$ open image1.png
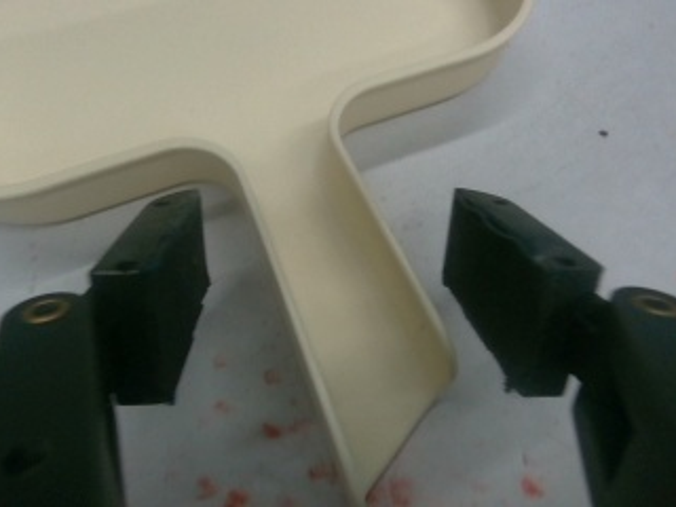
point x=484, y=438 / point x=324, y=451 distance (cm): 3.5
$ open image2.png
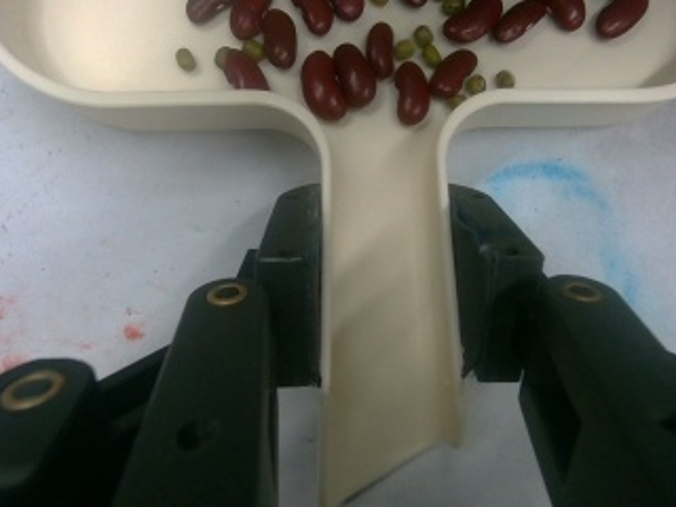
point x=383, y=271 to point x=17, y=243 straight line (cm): 8.7
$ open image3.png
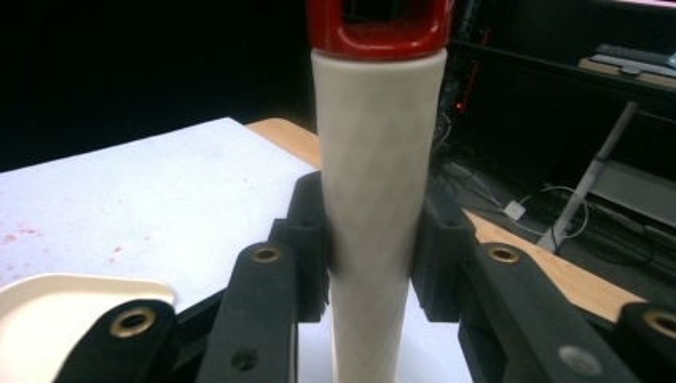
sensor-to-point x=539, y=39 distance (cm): 147.7
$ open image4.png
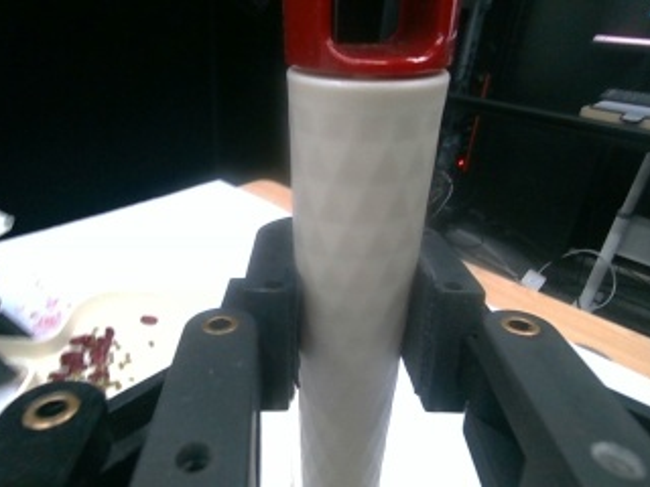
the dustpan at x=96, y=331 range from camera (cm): 37.5
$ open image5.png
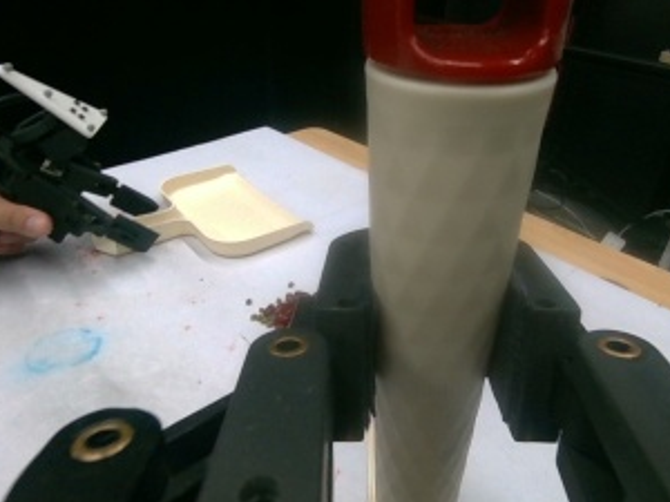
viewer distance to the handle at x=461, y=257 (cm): 7.2
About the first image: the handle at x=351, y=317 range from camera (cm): 11.0
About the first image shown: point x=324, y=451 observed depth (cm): 9.8
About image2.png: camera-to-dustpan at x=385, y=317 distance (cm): 9.8
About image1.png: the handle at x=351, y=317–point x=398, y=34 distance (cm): 9.5
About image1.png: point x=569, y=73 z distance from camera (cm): 14.5
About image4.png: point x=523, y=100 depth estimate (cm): 178.8
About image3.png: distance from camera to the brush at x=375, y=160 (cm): 7.1
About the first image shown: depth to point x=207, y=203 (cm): 11.9
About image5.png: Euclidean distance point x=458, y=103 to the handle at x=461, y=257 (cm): 2.3
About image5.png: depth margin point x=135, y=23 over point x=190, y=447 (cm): 108.0
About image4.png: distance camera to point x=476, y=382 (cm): 7.5
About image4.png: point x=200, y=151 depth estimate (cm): 140.0
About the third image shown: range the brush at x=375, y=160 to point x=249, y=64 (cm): 130.8
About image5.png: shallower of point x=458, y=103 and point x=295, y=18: point x=458, y=103
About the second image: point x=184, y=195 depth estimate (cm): 11.3
